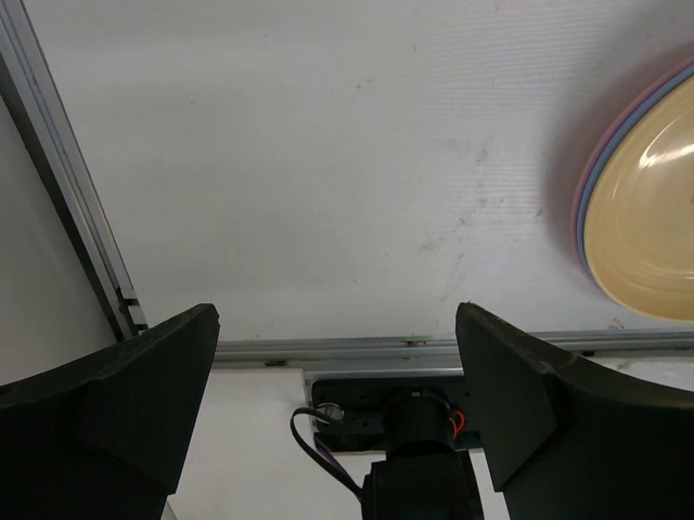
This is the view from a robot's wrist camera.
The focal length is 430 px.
(1) Question for the scene: gripper goes 6 cm ahead in its facing direction — is the blue plate at [603, 163] still beyond it? (yes/no)
Solution: yes
(2) What advance is still needed to bring the fingertips level with the tan plate at [640, 219]?
Solution: Approximately 12.1 cm.
(3) In the left-right direction, how far is the tan plate at [640, 219] from the fingers?
Solution: It comes to 20.3 cm right.
